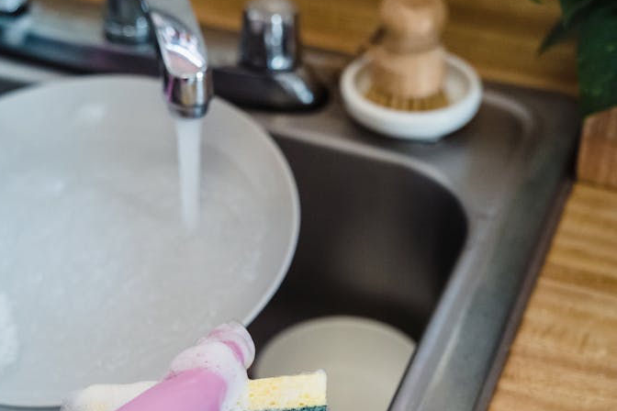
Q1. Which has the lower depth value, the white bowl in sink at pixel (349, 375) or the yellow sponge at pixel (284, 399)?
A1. The yellow sponge.

